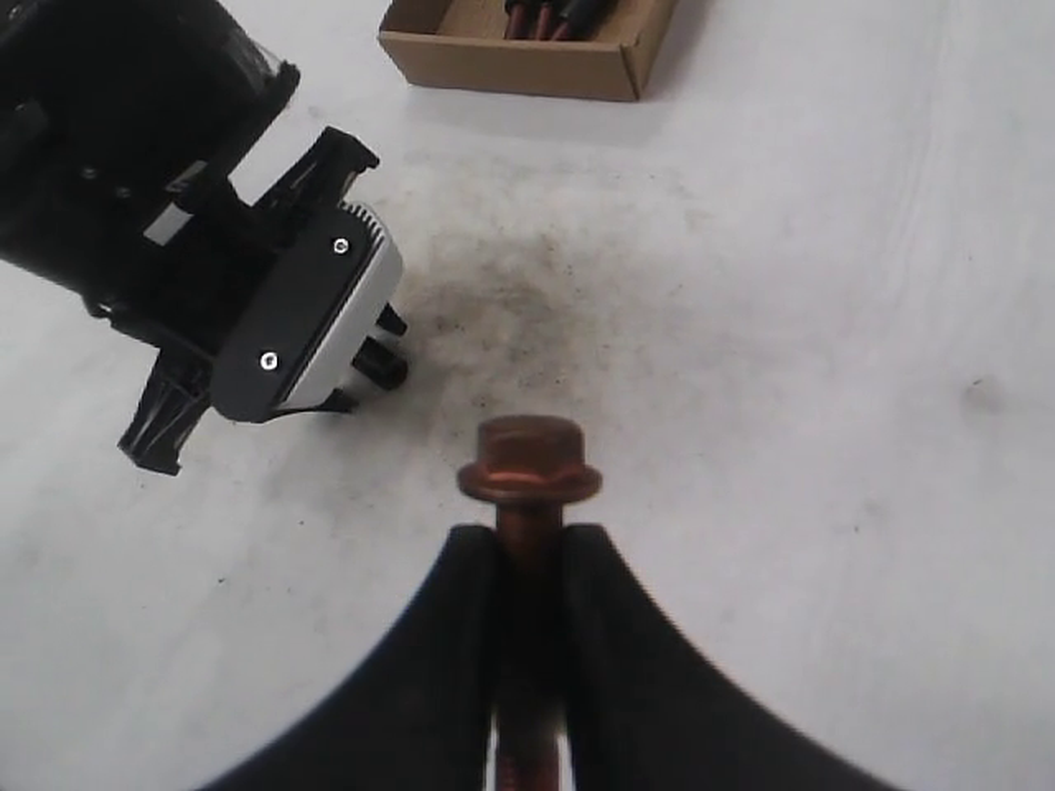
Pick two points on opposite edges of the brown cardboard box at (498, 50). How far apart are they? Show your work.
True size ≈ 15.6 cm
Endpoints: (386, 50), (658, 50)
Size in the image = 658 − 386 = 272 px
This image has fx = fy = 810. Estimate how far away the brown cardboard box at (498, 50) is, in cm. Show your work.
Distance from the camera = focal length × true size / size in the image = 810 × 15.6 / 272 = 46.5 cm
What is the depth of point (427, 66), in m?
0.47
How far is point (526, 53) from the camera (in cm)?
43.1
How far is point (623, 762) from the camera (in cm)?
6.7
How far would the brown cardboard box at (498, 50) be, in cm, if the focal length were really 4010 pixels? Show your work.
Distance from the camera = focal length × true size / size in the image = 4010 × 15.6 / 272 = 230.0 cm
